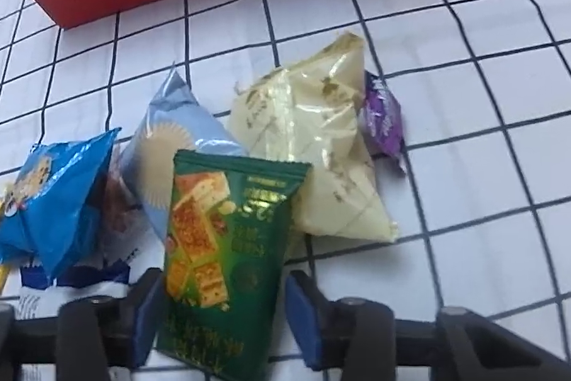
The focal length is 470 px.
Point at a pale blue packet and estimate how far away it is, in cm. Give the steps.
Pixel: (173, 125)
Endpoints: (131, 192), (208, 112)
Span in the image = √((208 - 131)² + (192 - 112)²) = 111 px
Physical span ≈ 4.9 cm
Distance from the camera = focal length · physical span / span in the image = 470 · 4.9 / 111 = 20.7 cm
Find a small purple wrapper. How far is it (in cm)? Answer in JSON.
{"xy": [383, 113], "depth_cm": 17.7}
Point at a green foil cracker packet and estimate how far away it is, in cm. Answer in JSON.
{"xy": [229, 218], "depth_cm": 15.6}
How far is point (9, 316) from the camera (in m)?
0.088
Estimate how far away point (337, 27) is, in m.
0.227
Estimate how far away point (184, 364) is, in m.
0.181
